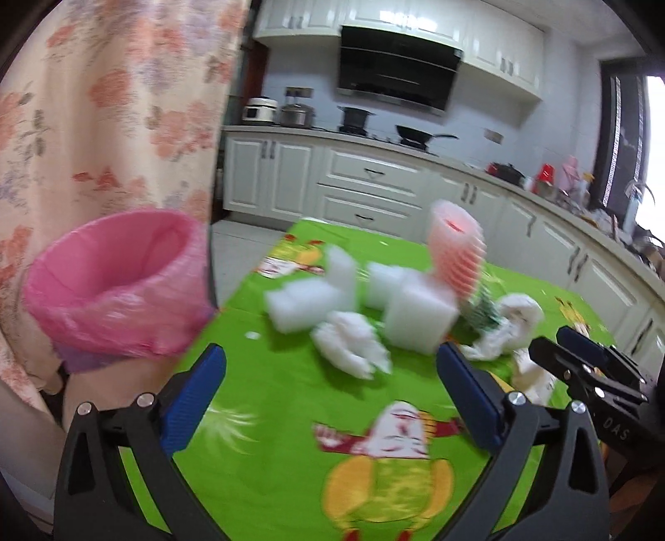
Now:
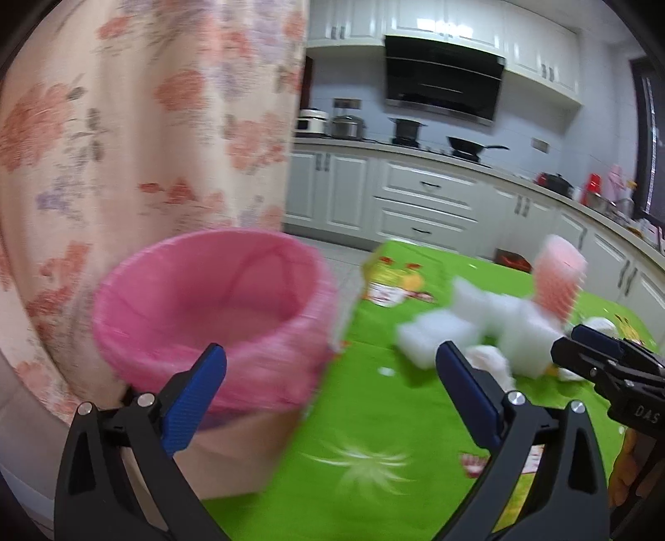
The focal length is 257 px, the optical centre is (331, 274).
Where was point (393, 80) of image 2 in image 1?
[346, 70]
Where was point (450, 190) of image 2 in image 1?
[394, 177]
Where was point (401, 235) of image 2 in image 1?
[344, 222]
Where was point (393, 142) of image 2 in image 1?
[340, 130]
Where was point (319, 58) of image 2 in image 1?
[276, 47]
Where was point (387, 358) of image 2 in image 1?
[257, 324]
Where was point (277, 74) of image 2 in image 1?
[207, 65]
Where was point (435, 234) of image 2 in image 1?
[378, 220]
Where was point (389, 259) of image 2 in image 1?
[292, 237]
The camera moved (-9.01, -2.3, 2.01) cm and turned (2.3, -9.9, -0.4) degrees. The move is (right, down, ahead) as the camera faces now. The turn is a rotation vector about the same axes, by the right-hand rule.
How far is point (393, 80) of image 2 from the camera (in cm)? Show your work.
Same point in image 1: (346, 70)
Lens distortion: too large to triangulate
Estimated depth ≈ 155.0 cm
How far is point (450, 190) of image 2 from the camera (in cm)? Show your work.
Same point in image 1: (394, 177)
Lens distortion: too large to triangulate
Estimated depth ≈ 148.9 cm
